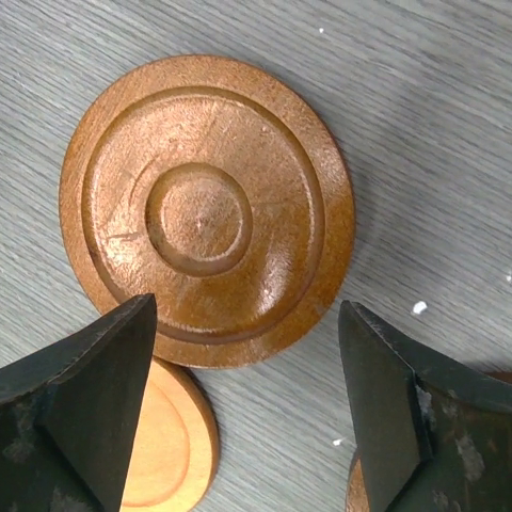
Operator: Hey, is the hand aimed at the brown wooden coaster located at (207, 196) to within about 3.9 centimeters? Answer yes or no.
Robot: Yes.
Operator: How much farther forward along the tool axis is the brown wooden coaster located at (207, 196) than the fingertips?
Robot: 3.6 centimeters.
